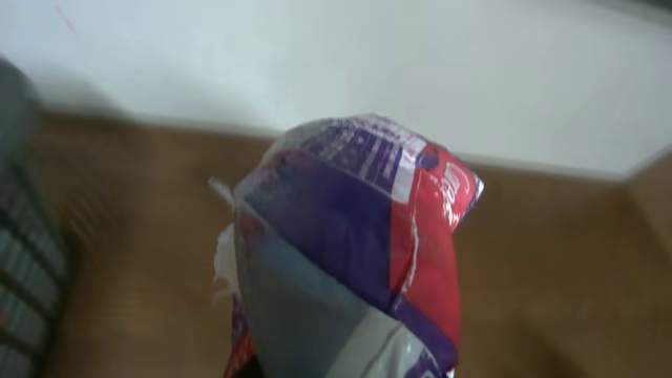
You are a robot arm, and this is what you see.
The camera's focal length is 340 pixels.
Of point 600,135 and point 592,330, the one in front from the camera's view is point 592,330.
